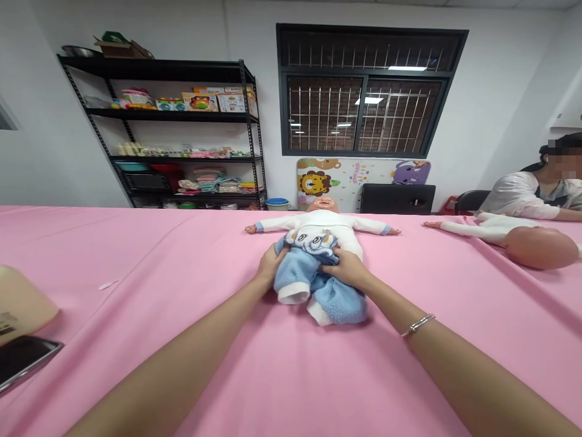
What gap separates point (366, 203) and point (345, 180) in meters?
0.452

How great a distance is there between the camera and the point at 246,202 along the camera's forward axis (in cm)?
231.7

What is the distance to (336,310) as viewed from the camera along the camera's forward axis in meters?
0.275

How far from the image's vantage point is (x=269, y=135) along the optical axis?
6.897ft

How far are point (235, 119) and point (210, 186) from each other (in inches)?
38.39

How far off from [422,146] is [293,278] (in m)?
2.706

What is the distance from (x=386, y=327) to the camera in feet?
0.935

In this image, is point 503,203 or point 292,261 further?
point 503,203

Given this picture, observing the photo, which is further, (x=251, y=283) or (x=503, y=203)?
(x=503, y=203)

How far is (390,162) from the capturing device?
217.2cm

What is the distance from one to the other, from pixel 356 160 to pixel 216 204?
1.800 m

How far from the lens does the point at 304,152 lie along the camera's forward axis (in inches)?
85.96

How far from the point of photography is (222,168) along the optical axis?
2.382 meters

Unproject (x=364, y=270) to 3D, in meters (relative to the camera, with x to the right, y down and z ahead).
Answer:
(0.120, 0.110, 0.299)

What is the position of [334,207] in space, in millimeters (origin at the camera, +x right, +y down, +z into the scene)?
(150, -51, 641)

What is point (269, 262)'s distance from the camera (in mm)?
370

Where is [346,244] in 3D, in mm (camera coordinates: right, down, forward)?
(137, 83, 457)

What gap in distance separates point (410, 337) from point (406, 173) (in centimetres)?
256.1

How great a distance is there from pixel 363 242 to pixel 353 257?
24.6cm

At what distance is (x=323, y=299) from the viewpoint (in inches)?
11.64
